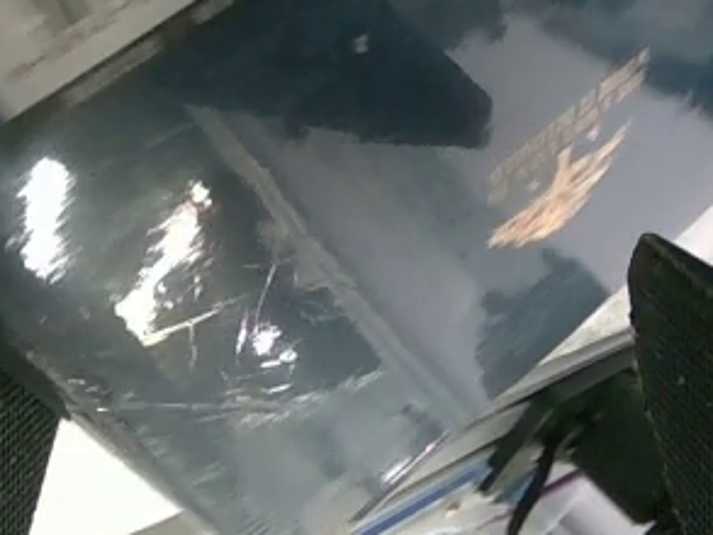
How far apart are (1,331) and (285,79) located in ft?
0.117

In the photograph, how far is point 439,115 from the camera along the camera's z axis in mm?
116

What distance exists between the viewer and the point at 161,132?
8.5 centimetres

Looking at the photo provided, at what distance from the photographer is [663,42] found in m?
0.147

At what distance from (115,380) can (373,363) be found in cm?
5.6

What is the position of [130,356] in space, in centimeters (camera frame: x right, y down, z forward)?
(-2.5, 0.9, 10.6)

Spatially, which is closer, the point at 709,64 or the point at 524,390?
the point at 709,64

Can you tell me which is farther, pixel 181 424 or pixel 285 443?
pixel 285 443

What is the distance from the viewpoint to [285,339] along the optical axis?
0.422 ft

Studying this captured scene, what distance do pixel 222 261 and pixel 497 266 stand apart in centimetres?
7.0

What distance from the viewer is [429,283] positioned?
149 mm

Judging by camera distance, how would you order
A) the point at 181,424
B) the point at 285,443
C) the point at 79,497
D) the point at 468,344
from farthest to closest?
the point at 79,497 → the point at 468,344 → the point at 285,443 → the point at 181,424

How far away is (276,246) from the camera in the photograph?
111mm

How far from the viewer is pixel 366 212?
0.120 meters

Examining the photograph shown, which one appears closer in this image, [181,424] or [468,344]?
[181,424]

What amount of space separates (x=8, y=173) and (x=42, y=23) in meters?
0.014

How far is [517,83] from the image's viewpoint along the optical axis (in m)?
0.124

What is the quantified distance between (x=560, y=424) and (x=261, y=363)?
39.7 cm

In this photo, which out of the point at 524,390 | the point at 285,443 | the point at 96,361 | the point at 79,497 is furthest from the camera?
the point at 524,390

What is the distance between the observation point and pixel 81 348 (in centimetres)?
9.9

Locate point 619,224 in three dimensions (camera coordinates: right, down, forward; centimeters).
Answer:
(5.4, -0.9, 19.5)

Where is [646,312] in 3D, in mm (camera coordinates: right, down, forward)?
(41, 6, 136)

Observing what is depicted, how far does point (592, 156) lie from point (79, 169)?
0.330 feet
